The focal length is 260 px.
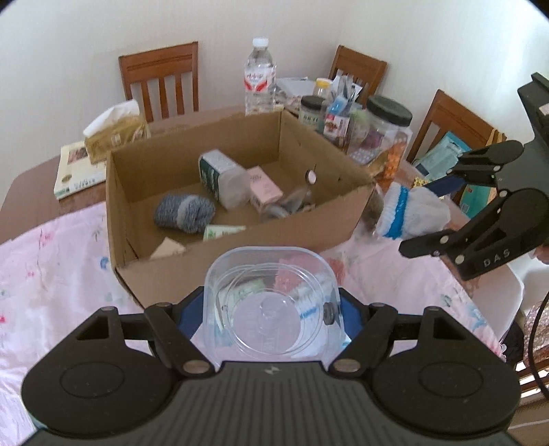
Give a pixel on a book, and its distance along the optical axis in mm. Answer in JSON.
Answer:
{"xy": [77, 170], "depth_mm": 402}

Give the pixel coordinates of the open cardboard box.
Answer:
(123, 206)

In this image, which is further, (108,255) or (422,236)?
(108,255)

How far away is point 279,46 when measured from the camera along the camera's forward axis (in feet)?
3.789

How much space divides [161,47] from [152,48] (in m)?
0.044

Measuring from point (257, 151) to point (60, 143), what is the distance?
48.09 inches

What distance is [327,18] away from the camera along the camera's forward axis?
3.586 feet

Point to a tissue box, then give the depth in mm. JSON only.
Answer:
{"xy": [115, 134], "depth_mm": 403}

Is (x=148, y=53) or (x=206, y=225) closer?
(x=206, y=225)

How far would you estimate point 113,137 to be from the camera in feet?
1.328

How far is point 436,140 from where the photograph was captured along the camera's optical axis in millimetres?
896

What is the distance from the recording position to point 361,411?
0.041 m

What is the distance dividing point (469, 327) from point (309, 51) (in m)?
1.555

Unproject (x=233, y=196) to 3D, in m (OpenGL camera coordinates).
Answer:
(-0.054, 0.050, -0.364)

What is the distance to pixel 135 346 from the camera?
232mm

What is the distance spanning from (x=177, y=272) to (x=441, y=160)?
101.8 centimetres

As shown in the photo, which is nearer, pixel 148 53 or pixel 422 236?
pixel 422 236

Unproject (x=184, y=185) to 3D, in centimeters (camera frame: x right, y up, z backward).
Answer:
(-14.6, 7.6, -40.7)

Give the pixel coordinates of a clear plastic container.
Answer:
(269, 302)

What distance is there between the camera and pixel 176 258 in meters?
0.200

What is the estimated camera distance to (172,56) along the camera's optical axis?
93.3 cm
